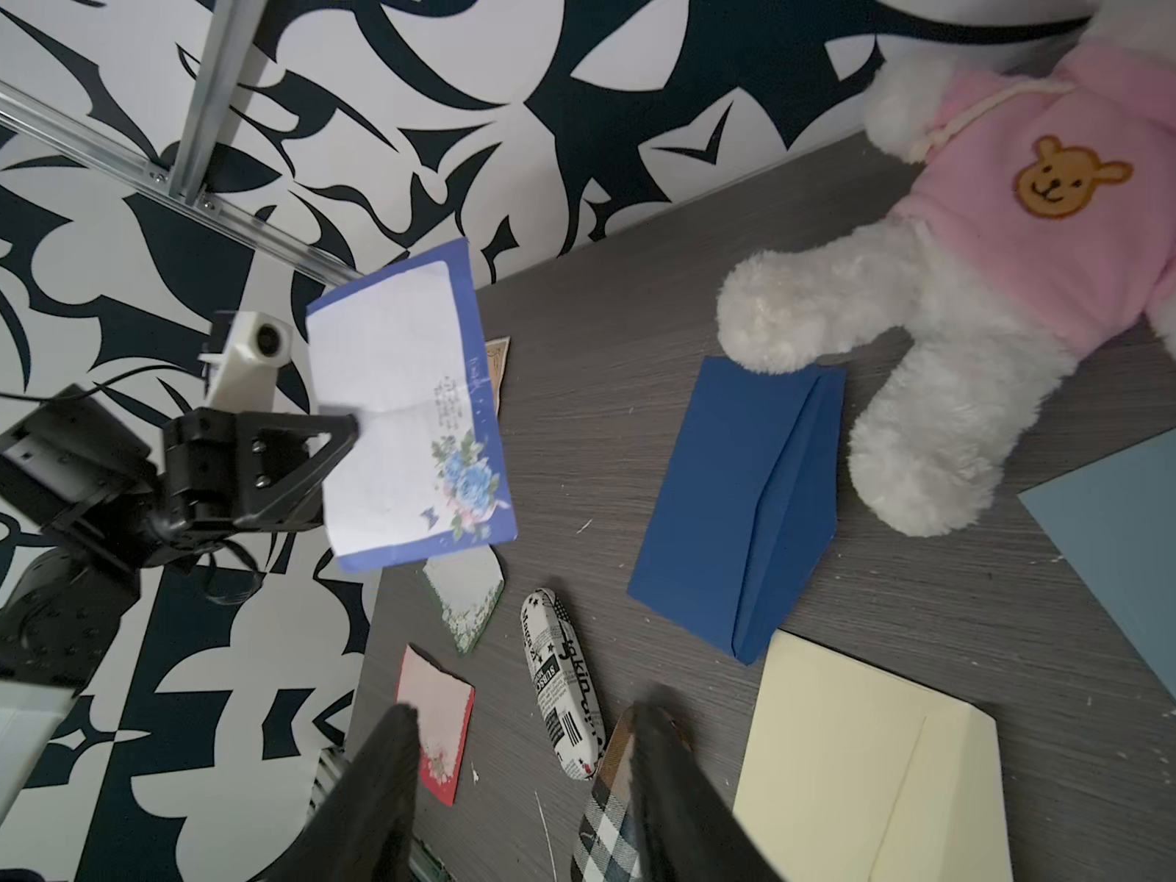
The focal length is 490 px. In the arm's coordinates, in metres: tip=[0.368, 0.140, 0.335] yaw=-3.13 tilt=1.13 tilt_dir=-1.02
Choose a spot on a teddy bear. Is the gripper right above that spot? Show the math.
Teddy bear: at (1080, 215)
Where the gripper would land: (535, 727)
Error right in the picture ~ 0.125 m
Error up in the picture ~ 0.196 m
Picture right, in the arm's axes = (cos(yaw), sin(yaw)) = (cos(-3.13), sin(-3.13)) = (-1.000, -0.012)
Picture up, in the arm's axes = (-sin(yaw), cos(yaw)) = (0.012, -1.000)
Move = error right * picture right + error up * picture up = 0.125 * (-1.000, -0.012) + 0.196 * (0.012, -1.000) = (-0.123, -0.198) m
New position = tip + move = (0.368, 0.140) + (-0.123, -0.198) = (0.245, -0.058) m
Length of the move = sqrt((-0.123)**2 + (-0.198)**2) = 0.233 m
Lined up (within 0.02 m)? 0.233 >= 0.02, so no
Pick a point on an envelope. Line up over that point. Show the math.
Envelope: at (741, 528)
Where the gripper would land: (535, 727)
Error right in the picture ~ -0.095 m, ignoring height (the point only appears right of the landing spot because of the viewpoint)
Error up in the picture ~ 0.116 m
Picture right, in the arm's axes = (cos(yaw), sin(yaw)) = (cos(-3.13), sin(-3.13)) = (-1.000, -0.012)
Picture up, in the arm's axes = (-sin(yaw), cos(yaw)) = (0.012, -1.000)
Move = error right * picture right + error up * picture up = -0.095 * (-1.000, -0.012) + 0.116 * (0.012, -1.000) = (0.096, -0.115) m
New position = tip + move = (0.368, 0.140) + (0.096, -0.115) = (0.464, 0.025) m
Length of the move = sqrt(0.096**2 + (-0.115)**2) = 0.150 m
Lined up before the move (within 0.02 m)? 0.150 >= 0.02, so no
